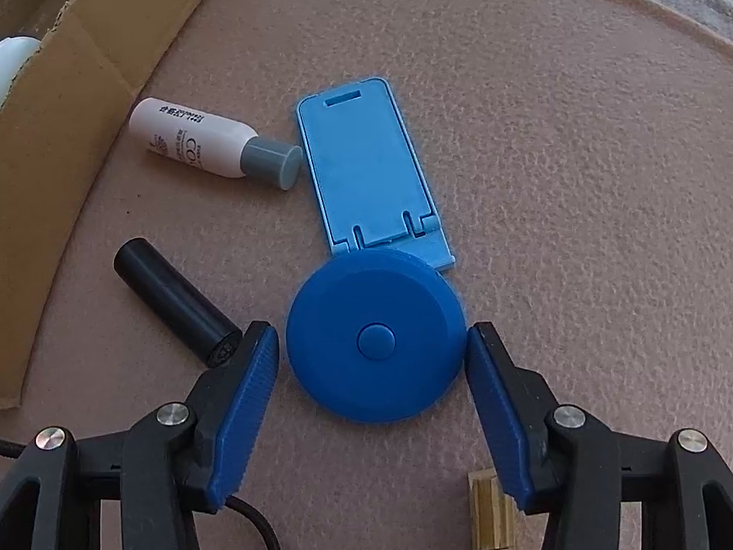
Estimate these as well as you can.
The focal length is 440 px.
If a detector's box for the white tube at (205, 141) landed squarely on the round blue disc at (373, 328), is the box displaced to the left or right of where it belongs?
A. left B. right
B
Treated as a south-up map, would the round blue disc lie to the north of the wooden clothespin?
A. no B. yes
A
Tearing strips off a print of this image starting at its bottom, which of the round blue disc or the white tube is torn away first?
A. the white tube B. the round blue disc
B
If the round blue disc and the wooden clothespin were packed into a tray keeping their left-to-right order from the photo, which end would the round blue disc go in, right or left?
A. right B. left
B
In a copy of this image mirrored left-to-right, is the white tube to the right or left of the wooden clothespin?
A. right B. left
A
